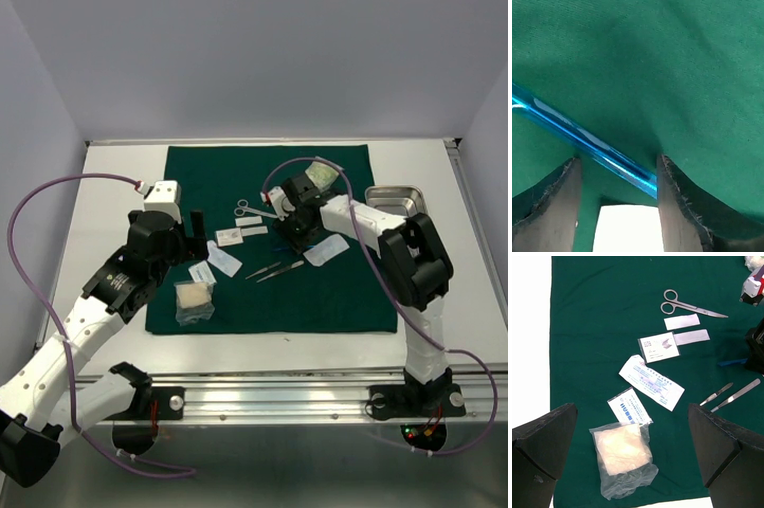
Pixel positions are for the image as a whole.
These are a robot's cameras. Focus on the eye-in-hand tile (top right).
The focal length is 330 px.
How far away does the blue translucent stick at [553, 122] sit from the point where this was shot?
13.7 cm
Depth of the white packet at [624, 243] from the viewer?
17.5 cm
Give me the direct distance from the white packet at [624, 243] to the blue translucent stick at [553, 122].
7.9 cm
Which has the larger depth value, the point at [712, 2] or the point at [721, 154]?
the point at [721, 154]
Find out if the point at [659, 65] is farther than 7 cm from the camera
yes
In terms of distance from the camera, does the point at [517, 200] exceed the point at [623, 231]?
no
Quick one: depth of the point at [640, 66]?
13.0 cm
